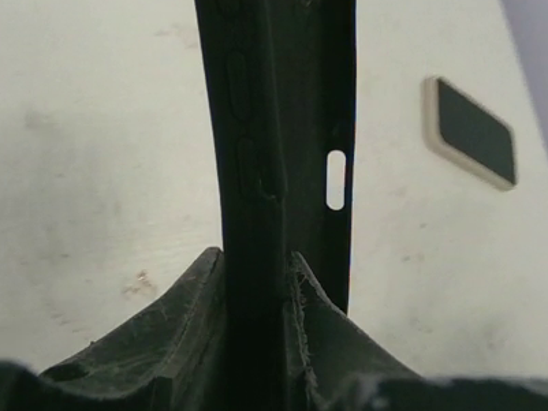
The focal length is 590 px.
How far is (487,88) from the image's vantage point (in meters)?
0.643

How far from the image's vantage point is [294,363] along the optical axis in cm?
8.0

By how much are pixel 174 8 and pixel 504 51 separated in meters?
0.479

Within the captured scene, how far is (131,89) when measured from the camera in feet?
1.078

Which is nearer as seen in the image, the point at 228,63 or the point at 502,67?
the point at 228,63

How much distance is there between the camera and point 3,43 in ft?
0.934

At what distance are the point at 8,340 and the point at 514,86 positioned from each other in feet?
2.056

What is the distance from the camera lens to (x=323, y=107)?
0.500 ft

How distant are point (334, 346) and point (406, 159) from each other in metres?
0.433

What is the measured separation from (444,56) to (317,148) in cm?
48.5

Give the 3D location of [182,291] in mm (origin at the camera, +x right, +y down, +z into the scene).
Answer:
(-17, 16, 113)

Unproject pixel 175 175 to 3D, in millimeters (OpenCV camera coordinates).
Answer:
(-56, -17, 336)

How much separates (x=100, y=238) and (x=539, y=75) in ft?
2.161

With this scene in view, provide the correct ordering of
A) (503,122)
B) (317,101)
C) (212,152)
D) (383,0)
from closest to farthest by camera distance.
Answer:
(317,101) < (212,152) < (383,0) < (503,122)

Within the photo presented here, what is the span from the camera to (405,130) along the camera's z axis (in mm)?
510

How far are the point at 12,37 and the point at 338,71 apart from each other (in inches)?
8.10

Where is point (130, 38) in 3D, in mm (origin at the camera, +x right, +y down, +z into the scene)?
(-82, -95, 336)

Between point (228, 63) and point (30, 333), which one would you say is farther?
point (30, 333)

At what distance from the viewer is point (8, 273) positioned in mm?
263

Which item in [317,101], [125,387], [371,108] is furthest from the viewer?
[371,108]

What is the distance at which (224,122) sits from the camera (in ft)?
0.317

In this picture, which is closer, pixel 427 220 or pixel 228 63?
pixel 228 63

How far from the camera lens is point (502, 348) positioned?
0.539 meters
